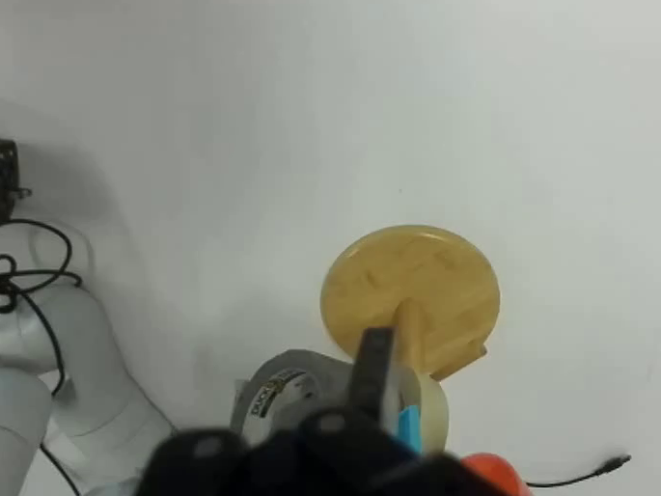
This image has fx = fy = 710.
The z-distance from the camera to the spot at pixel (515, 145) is 57.2 cm.
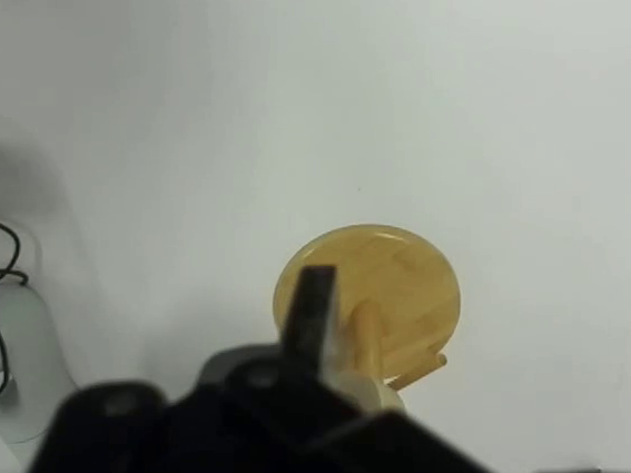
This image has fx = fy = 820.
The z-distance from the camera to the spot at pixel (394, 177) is 67.1 cm.
